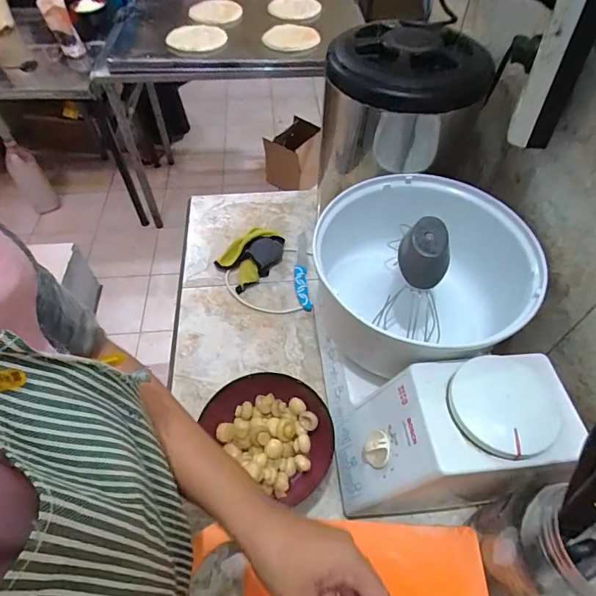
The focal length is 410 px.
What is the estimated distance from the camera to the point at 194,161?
91.68 inches

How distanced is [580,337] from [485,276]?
13.1 cm

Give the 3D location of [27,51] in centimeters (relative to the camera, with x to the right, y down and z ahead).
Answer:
(-105.5, -96.3, 158.6)

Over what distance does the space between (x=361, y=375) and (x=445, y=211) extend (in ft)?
0.825

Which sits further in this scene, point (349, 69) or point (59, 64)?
point (59, 64)

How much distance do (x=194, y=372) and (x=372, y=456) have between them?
0.305 m

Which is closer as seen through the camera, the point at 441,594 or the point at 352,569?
the point at 352,569

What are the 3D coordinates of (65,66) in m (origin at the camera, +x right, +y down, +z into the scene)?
(-0.846, -0.844, 1.482)

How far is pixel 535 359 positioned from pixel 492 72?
0.374 metres

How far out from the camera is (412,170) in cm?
56.3

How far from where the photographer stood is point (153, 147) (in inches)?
87.26

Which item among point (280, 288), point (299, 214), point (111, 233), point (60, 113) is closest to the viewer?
point (280, 288)

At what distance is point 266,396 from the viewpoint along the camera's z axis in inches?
21.43

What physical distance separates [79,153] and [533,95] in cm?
245.4

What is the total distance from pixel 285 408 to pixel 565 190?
0.431m

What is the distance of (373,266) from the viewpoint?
638 millimetres

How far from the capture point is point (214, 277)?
2.391 ft

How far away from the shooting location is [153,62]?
1320 mm

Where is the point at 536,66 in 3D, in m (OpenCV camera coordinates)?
(0.239, -0.233, 0.409)

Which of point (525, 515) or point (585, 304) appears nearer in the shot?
point (525, 515)

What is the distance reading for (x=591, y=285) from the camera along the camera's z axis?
43.0 centimetres

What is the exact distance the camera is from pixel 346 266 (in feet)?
2.137

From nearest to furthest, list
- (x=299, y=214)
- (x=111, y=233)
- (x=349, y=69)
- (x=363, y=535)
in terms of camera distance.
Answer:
1. (x=363, y=535)
2. (x=349, y=69)
3. (x=299, y=214)
4. (x=111, y=233)
